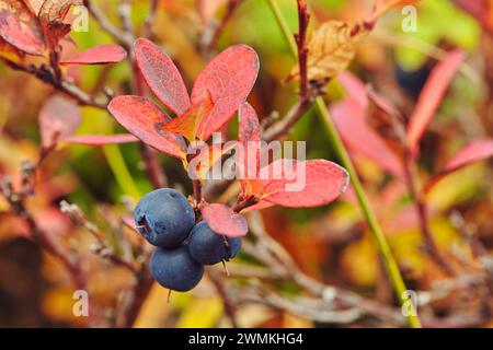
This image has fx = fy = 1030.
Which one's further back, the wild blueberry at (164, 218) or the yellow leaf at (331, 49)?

Farther: the yellow leaf

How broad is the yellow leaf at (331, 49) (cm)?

It's about 0.7cm across.

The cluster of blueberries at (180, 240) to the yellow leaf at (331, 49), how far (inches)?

I get 1.7in.

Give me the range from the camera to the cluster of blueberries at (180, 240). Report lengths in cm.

That's 13.2cm.

